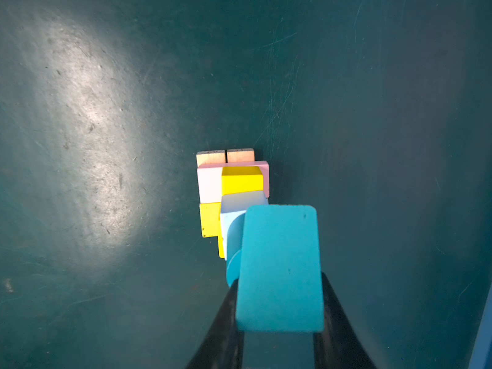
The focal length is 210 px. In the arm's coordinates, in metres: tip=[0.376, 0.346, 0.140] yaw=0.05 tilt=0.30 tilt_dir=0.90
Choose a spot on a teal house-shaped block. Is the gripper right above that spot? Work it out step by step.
Teal house-shaped block: at (278, 268)
Spot straight below the gripper: (244, 191)
Offset right in the picture ≈ -0.001 m
Offset up in the picture ≈ 0.025 m (as if seen from straight overhead; perspective puts the point's pixel below the landing spot)
Picture right, in the arm's axes = (cos(yaw), sin(yaw)) = (cos(0.05), sin(0.05)) = (0.999, 0.050)
Picture up, in the arm's axes = (-sin(yaw), cos(yaw)) = (-0.050, 0.999)
Move = offset right · picture right + offset up · picture up = -0.001 · (0.999, 0.050) + 0.025 · (-0.050, 0.999) = (-0.002, 0.025) m
Target = tip + move = (0.376, 0.346) + (-0.002, 0.025) = (0.374, 0.371) m
Length of the move = √((-0.002)² + 0.025²) = 0.025 m
Lined up (within 0.02 m)? 0.025 ≥ 0.02, so no
